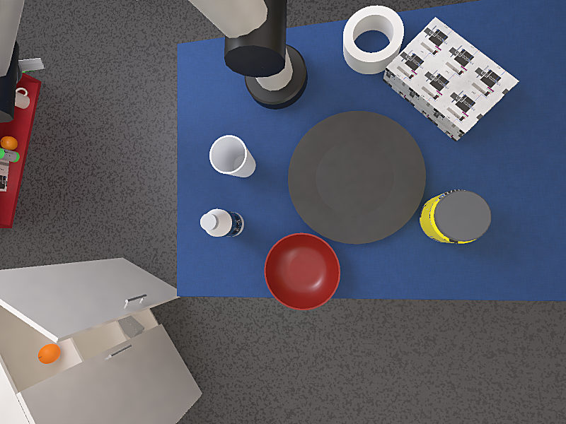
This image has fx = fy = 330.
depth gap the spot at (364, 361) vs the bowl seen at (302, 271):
693 mm
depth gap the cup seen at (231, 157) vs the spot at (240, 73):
122 mm
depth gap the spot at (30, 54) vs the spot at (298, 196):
1127 mm
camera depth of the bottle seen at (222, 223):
595 mm
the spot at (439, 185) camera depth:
627 mm
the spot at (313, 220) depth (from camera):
654 mm
